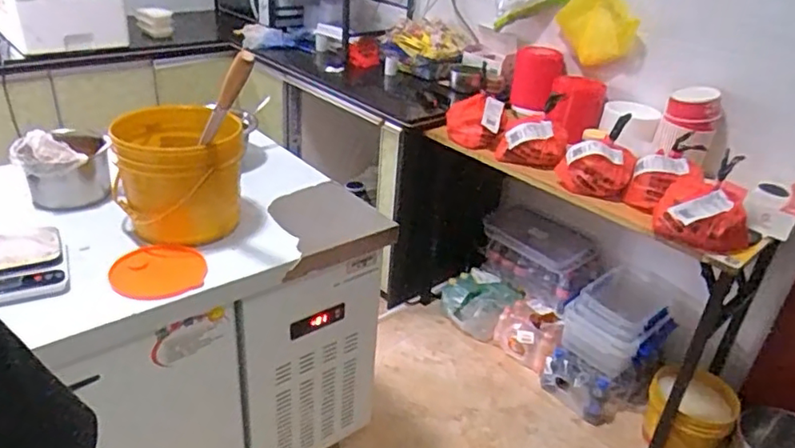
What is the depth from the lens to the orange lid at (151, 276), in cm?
103.8
